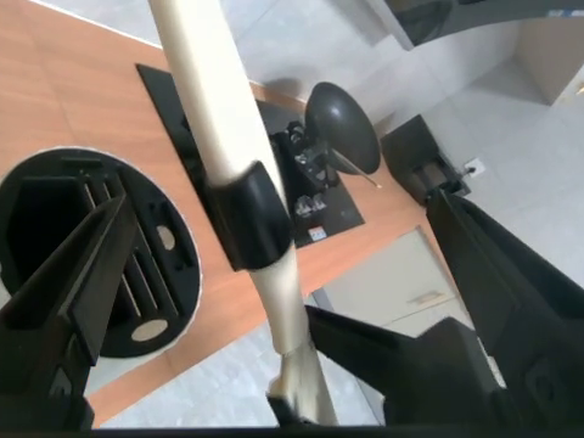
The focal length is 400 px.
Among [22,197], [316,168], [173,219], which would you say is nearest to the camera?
[22,197]

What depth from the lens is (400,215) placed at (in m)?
1.484

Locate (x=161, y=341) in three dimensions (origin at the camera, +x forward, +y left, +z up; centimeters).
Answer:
(22.3, 7.6, -7.1)

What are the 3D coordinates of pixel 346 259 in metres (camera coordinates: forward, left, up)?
(0.970, -0.127, -0.098)

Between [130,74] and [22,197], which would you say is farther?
[130,74]

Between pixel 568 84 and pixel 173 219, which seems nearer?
pixel 173 219

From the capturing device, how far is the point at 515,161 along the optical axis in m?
1.676

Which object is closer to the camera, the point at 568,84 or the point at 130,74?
the point at 130,74

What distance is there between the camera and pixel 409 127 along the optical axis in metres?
1.662

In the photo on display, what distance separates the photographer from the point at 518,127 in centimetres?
166.2

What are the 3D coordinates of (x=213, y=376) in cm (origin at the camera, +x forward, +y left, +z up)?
(157.1, 31.9, -63.6)

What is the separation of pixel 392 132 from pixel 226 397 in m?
1.280

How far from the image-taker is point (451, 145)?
176.6 cm

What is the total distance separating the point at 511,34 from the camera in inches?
56.35

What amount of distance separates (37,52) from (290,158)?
52.5 centimetres

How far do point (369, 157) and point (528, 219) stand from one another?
36.72 inches

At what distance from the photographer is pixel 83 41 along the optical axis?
0.595 metres

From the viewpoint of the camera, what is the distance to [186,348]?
0.475m

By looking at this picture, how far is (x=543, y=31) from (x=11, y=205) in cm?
149.9

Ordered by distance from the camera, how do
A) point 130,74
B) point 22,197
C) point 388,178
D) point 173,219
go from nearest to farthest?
point 22,197, point 173,219, point 130,74, point 388,178

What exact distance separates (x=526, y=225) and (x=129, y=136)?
1.610m

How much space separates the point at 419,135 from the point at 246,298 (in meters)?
1.242

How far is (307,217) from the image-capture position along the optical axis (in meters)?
0.896
